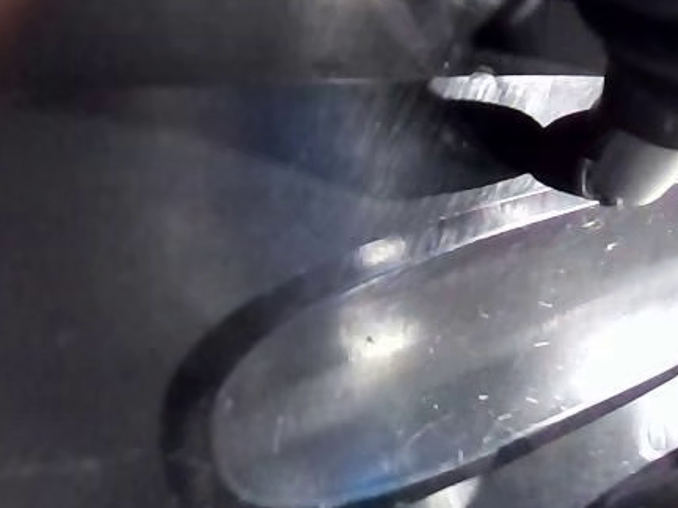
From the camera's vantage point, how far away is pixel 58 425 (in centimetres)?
9.0

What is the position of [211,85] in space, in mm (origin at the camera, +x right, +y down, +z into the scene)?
(-24, -32, 97)

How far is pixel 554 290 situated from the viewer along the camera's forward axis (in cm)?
14.4

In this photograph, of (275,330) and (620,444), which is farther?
(620,444)

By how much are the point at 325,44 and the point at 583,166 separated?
0.212 feet

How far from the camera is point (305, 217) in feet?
0.36

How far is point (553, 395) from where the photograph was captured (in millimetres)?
149

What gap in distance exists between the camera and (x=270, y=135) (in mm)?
106

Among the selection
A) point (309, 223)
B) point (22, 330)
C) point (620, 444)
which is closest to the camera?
point (22, 330)

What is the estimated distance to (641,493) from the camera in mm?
178

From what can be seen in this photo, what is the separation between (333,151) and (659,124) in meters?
0.07

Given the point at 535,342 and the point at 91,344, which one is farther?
the point at 535,342

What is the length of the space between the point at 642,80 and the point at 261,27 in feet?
0.23

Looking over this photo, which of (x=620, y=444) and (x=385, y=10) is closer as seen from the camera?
(x=385, y=10)

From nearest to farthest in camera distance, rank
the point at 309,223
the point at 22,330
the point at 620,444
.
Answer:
the point at 22,330 < the point at 309,223 < the point at 620,444

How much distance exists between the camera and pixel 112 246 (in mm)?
94

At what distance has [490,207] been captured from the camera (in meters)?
0.13

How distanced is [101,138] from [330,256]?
50 mm

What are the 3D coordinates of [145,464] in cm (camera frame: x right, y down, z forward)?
(-3.7, 4.1, 10.0)

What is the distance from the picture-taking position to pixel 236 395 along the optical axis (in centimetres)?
10.4

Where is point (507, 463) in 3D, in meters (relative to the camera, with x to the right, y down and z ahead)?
(0.051, 0.064, 0.143)

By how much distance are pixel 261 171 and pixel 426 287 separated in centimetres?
4.8

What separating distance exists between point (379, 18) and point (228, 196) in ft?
0.16
